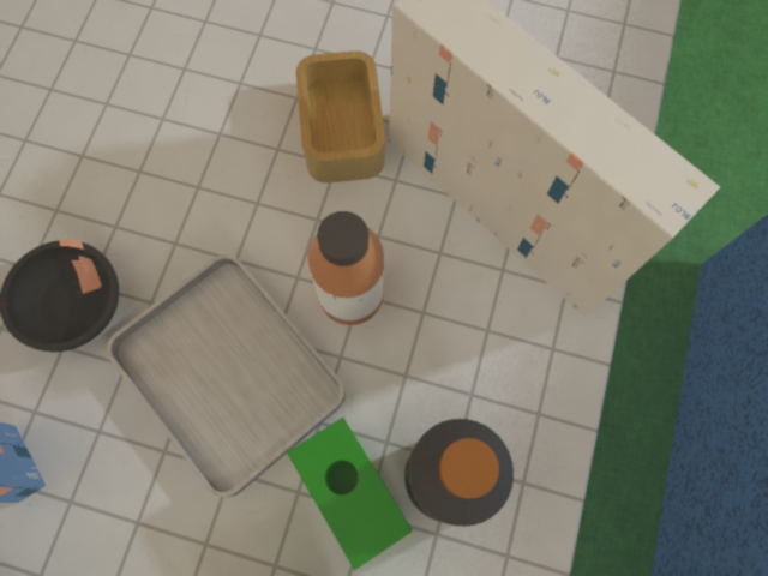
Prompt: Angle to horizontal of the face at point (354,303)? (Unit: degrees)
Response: 90

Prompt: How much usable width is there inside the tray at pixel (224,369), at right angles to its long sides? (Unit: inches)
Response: 4

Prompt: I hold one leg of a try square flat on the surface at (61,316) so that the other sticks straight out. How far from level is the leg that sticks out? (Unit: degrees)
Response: 90

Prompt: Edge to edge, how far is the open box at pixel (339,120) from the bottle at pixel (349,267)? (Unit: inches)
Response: 3

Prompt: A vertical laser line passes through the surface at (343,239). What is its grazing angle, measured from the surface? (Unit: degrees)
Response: 90

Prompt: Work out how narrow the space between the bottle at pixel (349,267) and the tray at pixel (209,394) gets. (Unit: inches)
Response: 1

